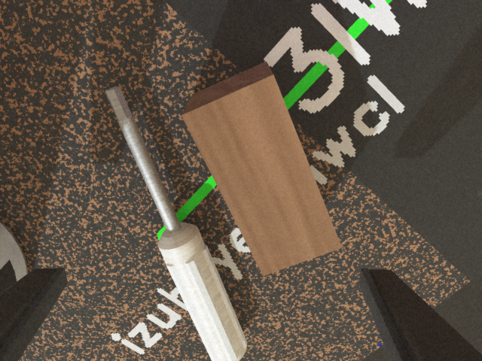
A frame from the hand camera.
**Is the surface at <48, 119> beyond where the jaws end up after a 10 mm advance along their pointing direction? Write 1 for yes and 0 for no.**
1

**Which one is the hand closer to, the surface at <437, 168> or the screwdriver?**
the screwdriver

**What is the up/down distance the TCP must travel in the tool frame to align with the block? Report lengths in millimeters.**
up: 37 mm

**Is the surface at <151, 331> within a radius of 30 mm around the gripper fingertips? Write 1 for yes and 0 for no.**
0

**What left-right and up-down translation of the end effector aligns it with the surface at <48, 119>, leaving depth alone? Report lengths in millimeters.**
left: 58 mm, then up: 45 mm

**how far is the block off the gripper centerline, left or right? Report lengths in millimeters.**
right: 15 mm

